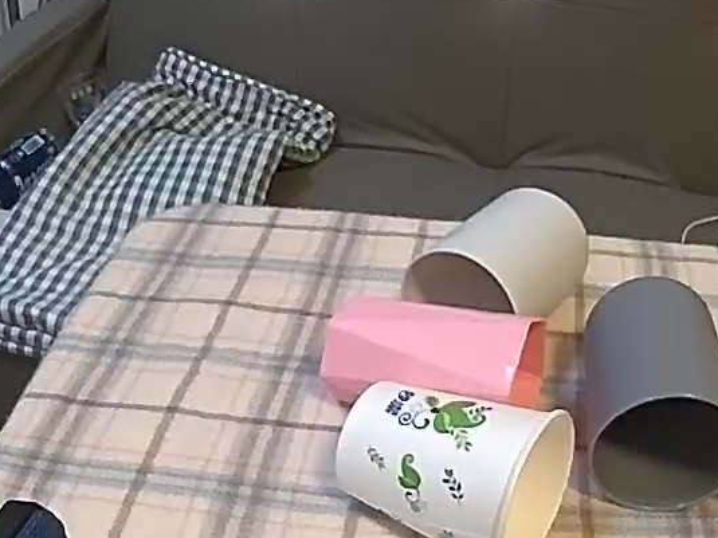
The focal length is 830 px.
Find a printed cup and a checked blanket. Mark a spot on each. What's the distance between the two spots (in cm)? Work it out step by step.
Printed cup: at (474, 475), depth ≈ 29.9 cm
Checked blanket: at (199, 130), depth ≈ 100.6 cm
Difference in the image plane ≈ 38.3 cm
Depth difference = 100.6 - 29.9 = 70.7 cm
Straight-line distance = sqrt(difference in the image plane^2 + depth difference^2) = sqrt(38.3^2 + 70.7^2) = 80.4 cm
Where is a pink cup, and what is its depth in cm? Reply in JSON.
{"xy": [474, 354], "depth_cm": 36.1}
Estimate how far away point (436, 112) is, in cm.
110.3
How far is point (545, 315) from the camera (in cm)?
43.7
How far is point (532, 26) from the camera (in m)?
1.040
